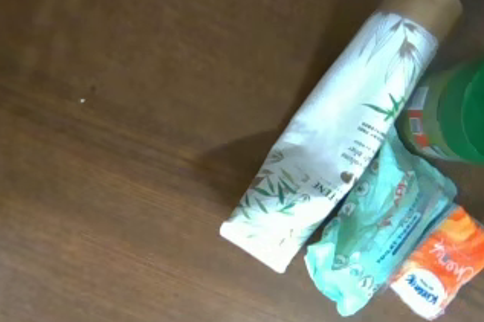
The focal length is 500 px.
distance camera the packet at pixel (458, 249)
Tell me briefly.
The z-distance from the camera to the packet at pixel (458, 249) is 350mm.

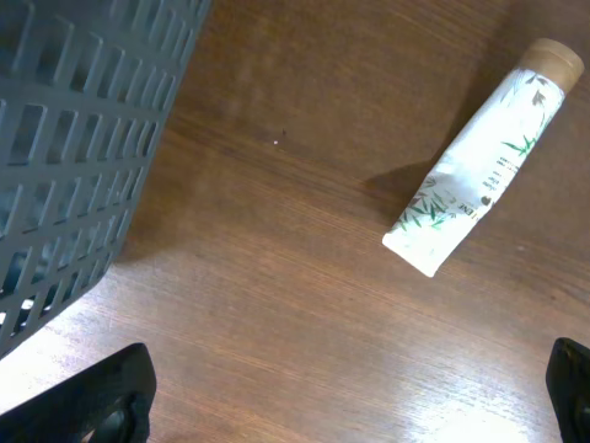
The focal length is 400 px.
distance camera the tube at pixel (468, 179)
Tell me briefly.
The z-distance from the camera to the tube at pixel (468, 179) is 336mm.

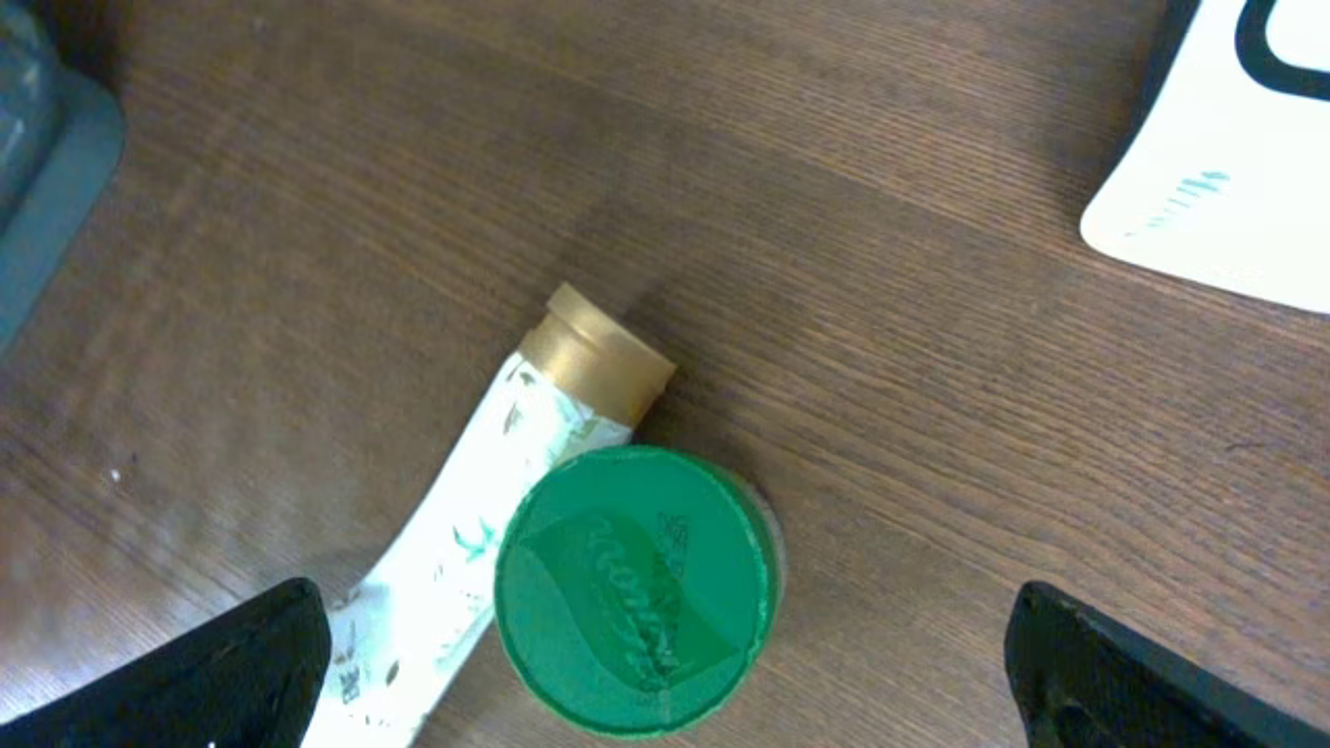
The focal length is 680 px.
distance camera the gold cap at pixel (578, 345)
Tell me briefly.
The z-distance from the camera to the gold cap at pixel (578, 345) is 205mm.

